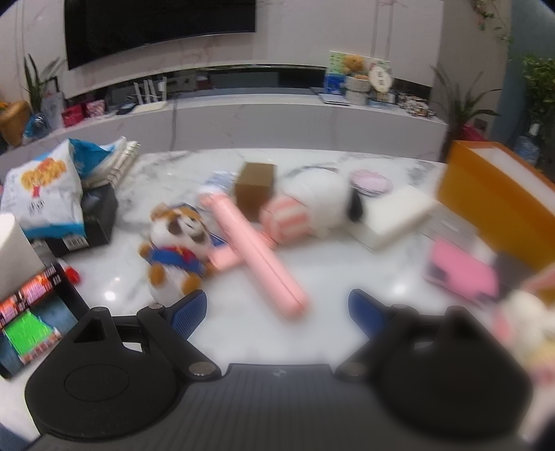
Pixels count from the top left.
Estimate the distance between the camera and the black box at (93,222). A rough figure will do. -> 259 millimetres
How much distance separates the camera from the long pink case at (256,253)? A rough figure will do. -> 249 millimetres
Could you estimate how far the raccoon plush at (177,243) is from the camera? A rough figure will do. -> 232 millimetres
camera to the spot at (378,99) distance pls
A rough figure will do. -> 1218 millimetres
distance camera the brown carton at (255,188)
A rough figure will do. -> 293 millimetres
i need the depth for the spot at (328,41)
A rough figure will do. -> 1168 millimetres
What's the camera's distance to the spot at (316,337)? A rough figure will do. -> 210 millimetres
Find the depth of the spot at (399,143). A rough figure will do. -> 1217 millimetres
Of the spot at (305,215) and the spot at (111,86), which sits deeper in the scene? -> The spot at (111,86)
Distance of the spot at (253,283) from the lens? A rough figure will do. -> 252 millimetres
